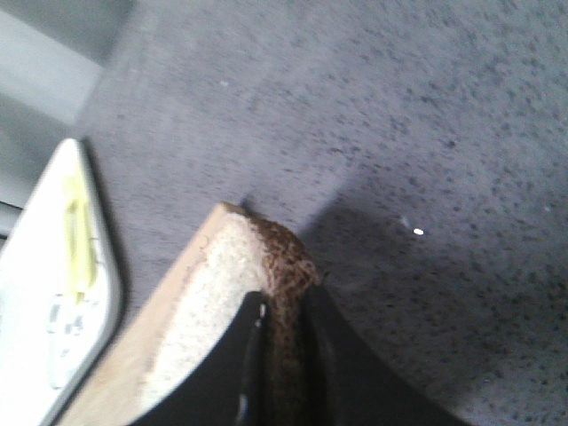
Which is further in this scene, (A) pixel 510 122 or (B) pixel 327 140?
(B) pixel 327 140

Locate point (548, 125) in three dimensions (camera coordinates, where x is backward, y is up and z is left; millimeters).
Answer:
(-154, 27, -93)

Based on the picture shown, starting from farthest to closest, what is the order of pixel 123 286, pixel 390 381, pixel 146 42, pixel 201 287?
pixel 146 42, pixel 123 286, pixel 201 287, pixel 390 381

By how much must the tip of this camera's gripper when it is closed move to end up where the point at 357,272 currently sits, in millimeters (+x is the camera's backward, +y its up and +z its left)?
(-75, 2, -30)

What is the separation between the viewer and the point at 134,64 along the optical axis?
456 mm

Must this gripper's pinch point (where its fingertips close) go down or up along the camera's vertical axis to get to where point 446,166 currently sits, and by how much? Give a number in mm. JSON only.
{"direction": "up", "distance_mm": 47}

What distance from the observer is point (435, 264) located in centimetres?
16.8

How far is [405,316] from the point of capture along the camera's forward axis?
0.170 m

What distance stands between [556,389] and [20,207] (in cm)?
62.5

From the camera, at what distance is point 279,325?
10.4cm

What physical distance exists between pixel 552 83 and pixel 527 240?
58 mm

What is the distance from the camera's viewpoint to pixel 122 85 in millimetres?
463

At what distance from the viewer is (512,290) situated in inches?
5.78

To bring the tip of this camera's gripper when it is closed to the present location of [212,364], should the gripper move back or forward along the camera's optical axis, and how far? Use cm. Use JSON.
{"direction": "back", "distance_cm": 3.8}

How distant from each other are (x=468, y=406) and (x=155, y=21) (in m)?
0.436

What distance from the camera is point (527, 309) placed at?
5.60 inches

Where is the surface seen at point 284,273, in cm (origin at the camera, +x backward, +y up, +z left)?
(-12.1, -2.0, -0.1)

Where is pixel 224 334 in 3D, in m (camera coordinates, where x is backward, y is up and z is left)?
(-0.090, -0.027, 0.012)

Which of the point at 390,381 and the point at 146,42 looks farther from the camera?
the point at 146,42

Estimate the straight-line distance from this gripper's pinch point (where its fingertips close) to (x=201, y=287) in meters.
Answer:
0.068

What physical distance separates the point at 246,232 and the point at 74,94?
1.653ft

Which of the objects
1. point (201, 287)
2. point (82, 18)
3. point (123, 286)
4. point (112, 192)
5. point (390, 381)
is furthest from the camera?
point (82, 18)

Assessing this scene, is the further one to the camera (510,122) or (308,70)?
(308,70)

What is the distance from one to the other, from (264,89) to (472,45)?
133 mm

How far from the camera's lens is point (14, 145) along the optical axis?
1.856 ft

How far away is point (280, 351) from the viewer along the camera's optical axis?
0.100 m

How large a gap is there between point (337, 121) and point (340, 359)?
0.543ft
